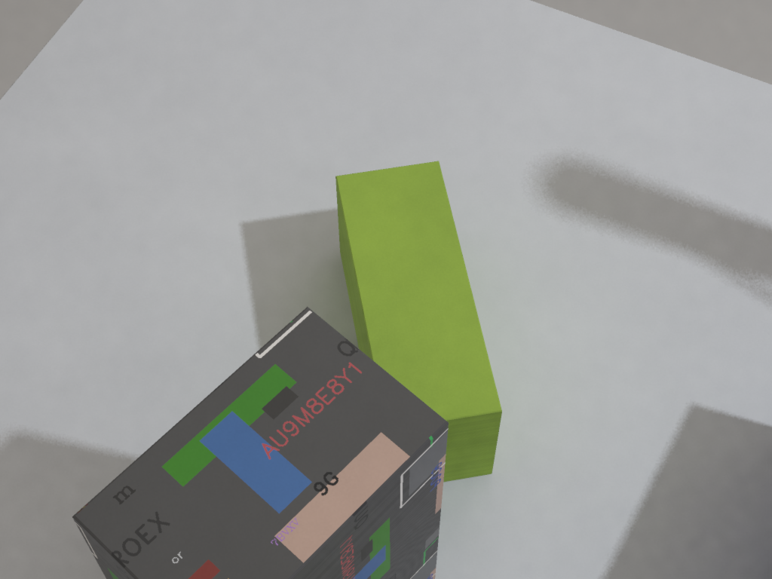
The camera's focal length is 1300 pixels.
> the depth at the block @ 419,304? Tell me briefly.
Around 54.3 cm.
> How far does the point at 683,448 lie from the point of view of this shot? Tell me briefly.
It's 57.6 cm away.
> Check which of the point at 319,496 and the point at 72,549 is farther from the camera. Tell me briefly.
The farther one is the point at 72,549.
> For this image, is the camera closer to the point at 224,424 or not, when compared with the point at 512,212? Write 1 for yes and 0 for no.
1
